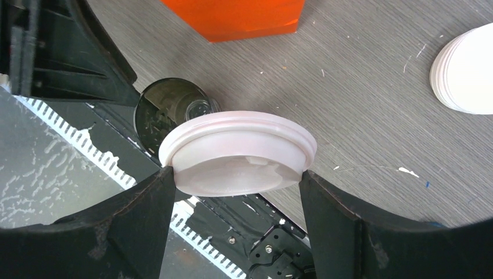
Q: distance from camera to the white lid at pixel x=235, y=153?
A: The white lid at pixel x=235, y=153 is at a depth of 118 millimetres.
Q: The length of the white lid at pixel x=235, y=153 is what?
A: End to end, the white lid at pixel x=235, y=153 spans about 85 millimetres.
